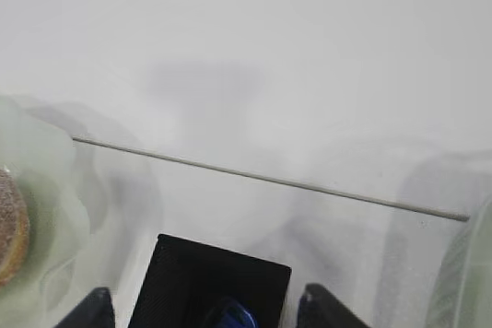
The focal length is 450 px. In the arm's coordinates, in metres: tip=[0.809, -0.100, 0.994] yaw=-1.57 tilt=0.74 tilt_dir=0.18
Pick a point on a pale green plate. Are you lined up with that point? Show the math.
Pale green plate: at (68, 198)
Going straight down, the gripper lands at: (242, 322)
Offset right in the image ≈ -0.122 m
Offset up in the image ≈ 0.088 m
Image right, in the arm's axes = (cos(yaw), sin(yaw)) = (cos(-1.57), sin(-1.57)) = (0.001, -1.000)
Image up, in the arm's axes = (-sin(yaw), cos(yaw)) = (1.000, 0.001)
Move = offset right * image right + offset up * image up = -0.122 * (0.001, -1.000) + 0.088 * (1.000, 0.001) = (0.088, 0.122) m
Target = tip + move = (0.809, -0.100) + (0.088, 0.122) = (0.897, 0.022) m
Length of the move = sqrt(0.088^2 + 0.122^2) = 0.150 m
Lined up (within 0.02 m)? 0.150 >= 0.02, so no
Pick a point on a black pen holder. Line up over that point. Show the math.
Black pen holder: at (206, 322)
Going straight down, the gripper lands at: (242, 322)
Offset right in the image ≈ -0.024 m
Offset up in the image ≈ 0.001 m
Image right, in the arm's axes = (cos(yaw), sin(yaw)) = (cos(-1.57), sin(-1.57)) = (0.001, -1.000)
Image up, in the arm's axes = (-sin(yaw), cos(yaw)) = (1.000, 0.001)
Move = offset right * image right + offset up * image up = -0.024 * (0.001, -1.000) + 0.001 * (1.000, 0.001) = (0.001, 0.024) m
Target = tip + move = (0.809, -0.100) + (0.001, 0.024) = (0.810, -0.076) m
Length of the move = sqrt(0.001^2 + 0.024^2) = 0.024 m
Lined up before the move (within 0.02 m)? 0.024 >= 0.02, so no
